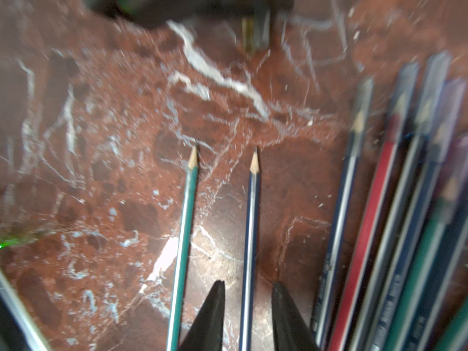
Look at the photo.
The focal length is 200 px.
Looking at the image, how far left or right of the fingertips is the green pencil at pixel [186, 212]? 4.2 cm left
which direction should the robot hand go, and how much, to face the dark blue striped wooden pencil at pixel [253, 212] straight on 0.3 cm right / 1.1 cm up
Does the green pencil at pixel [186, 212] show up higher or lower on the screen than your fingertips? Higher
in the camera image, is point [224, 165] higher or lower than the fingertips Higher
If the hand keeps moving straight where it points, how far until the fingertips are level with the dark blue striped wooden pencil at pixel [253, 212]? About 4.2 cm
